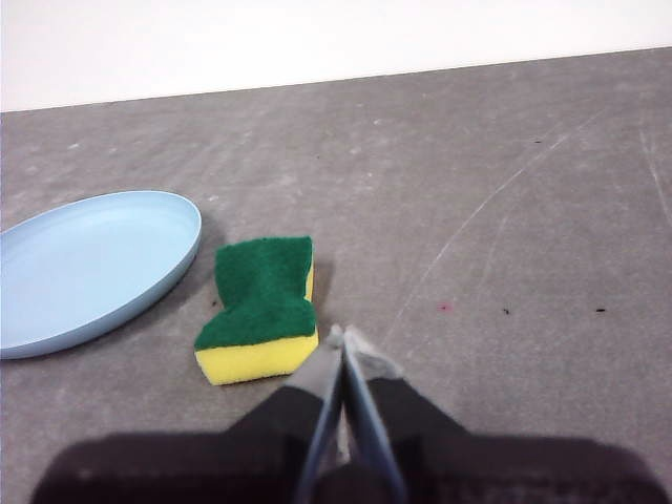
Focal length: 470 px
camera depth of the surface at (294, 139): 57.2 centimetres.
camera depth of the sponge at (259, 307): 27.2 centimetres.
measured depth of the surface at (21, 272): 39.3 centimetres.
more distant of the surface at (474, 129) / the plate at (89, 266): The surface at (474, 129).
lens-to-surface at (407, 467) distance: 6.5 centimetres.
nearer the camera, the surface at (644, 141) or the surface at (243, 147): The surface at (644, 141).
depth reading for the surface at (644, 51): 65.5 centimetres.
